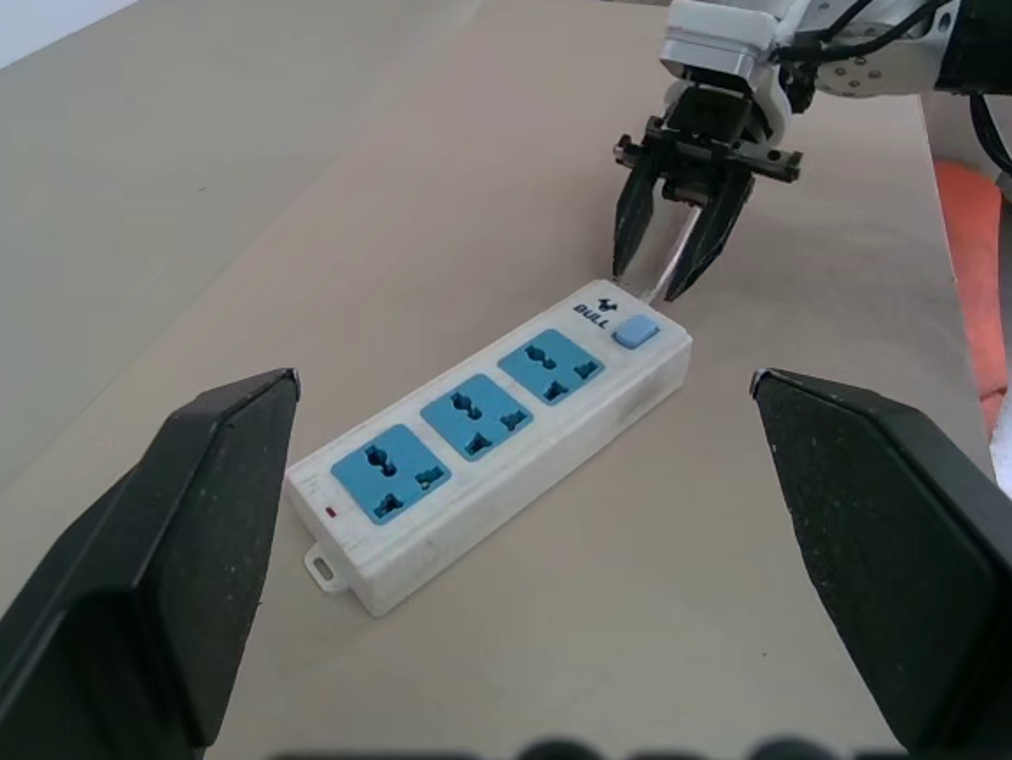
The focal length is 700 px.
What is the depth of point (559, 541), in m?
0.27
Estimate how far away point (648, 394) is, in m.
0.31
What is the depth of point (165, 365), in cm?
36.1
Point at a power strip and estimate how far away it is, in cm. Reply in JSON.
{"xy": [426, 478], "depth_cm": 26.8}
